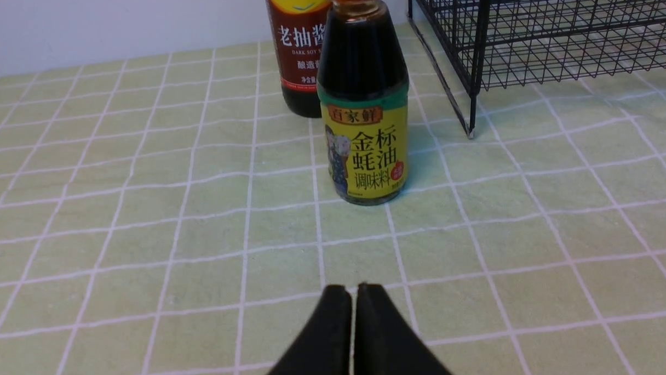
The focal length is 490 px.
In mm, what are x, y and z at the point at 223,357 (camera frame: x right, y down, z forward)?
(-57, 88, 258)

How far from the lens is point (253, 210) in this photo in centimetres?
34.3

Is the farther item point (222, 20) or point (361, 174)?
point (222, 20)

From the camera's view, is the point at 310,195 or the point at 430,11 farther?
the point at 430,11

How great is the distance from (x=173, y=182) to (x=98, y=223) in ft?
0.19

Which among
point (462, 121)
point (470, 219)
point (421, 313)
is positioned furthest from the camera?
point (462, 121)

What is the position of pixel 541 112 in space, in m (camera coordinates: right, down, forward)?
(0.167, -0.060, 0.396)

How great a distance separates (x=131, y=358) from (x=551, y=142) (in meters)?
0.31

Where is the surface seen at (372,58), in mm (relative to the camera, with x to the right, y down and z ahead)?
(22, -70, 270)

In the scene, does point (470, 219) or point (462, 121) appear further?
point (462, 121)

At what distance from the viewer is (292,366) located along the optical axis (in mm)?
79

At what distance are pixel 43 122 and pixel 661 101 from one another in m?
0.53

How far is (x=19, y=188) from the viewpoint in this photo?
1.271 feet

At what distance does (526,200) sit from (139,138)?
311 mm

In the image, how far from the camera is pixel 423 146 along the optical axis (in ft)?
1.24

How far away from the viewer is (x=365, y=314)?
9.8cm

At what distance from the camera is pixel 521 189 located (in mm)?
330

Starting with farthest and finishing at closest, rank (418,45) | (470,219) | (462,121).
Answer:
1. (418,45)
2. (462,121)
3. (470,219)

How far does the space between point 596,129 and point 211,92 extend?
0.33 meters

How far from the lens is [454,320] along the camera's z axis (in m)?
0.26

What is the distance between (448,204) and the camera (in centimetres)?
32.8

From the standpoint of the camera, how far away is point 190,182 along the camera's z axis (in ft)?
1.23

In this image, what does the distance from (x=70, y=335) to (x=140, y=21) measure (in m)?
0.36
